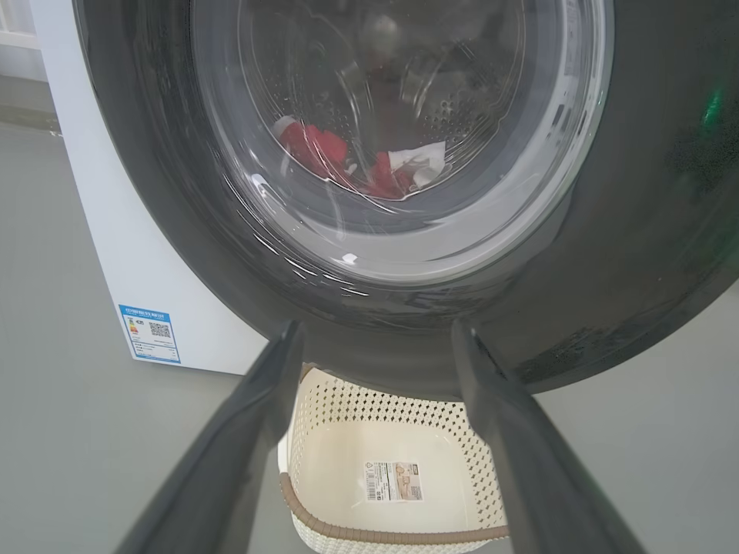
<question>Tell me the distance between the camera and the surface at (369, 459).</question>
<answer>53.1 cm</answer>
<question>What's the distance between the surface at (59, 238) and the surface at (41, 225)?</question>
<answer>7.2 cm</answer>
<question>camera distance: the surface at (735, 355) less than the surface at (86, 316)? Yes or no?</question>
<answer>No</answer>
